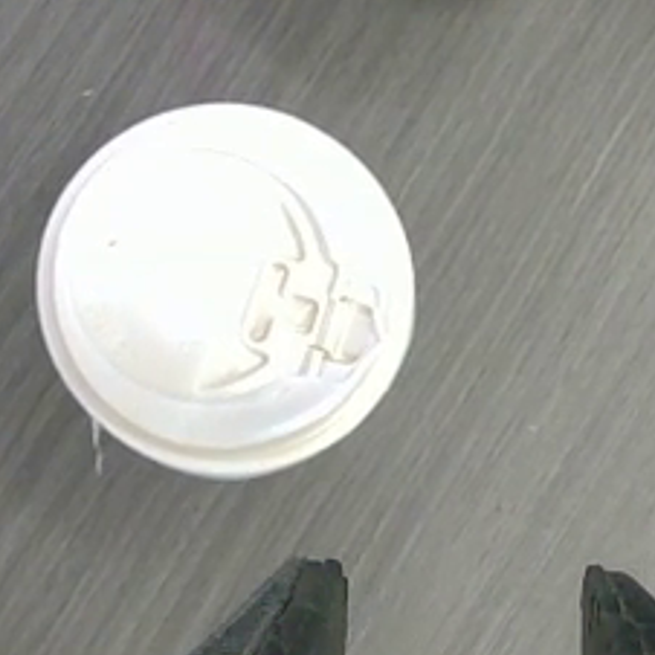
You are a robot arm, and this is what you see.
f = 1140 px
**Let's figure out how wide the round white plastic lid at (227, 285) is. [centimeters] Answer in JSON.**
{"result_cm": 8.6}

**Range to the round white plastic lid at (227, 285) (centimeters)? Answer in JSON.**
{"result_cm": 26.8}

